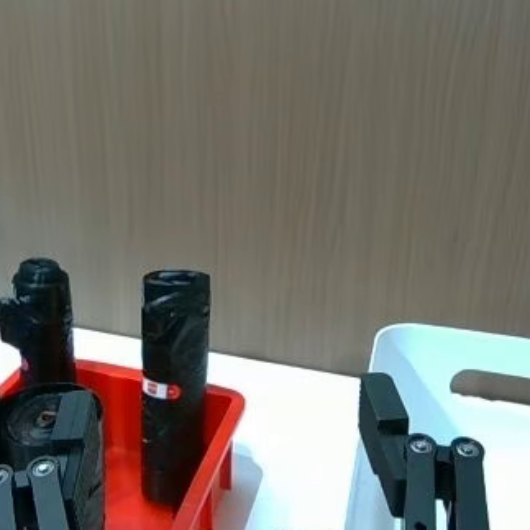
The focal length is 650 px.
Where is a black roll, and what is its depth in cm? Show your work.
Position in the image: (174, 314)
Edges: (175, 271), (175, 504)
Apparent span = 504 - 271 = 233 px
Real span ≈ 16.2 cm
Depth = focal length × real span / apparent span = 650 × 16.2 / 233 = 45.2 cm
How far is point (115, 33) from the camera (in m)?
0.588
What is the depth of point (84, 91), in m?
0.616
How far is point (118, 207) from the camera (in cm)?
64.2
